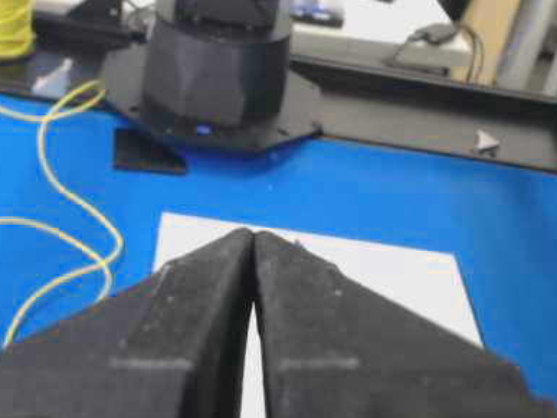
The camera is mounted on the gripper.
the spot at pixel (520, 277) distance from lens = 695 millimetres.
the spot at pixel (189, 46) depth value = 719 millimetres.
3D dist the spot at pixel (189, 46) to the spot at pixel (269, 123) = 107 millimetres.
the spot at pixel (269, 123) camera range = 790 millimetres.
